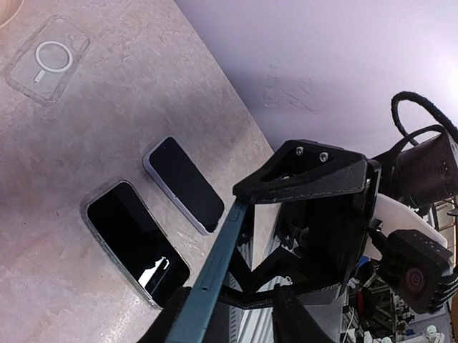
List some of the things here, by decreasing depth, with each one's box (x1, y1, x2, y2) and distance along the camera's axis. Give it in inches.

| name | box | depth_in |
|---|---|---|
| black smartphone | [143, 137, 224, 234] | 13.6 |
| black smartphone | [83, 181, 190, 307] | 10.0 |
| clear phone case | [4, 16, 91, 105] | 9.1 |

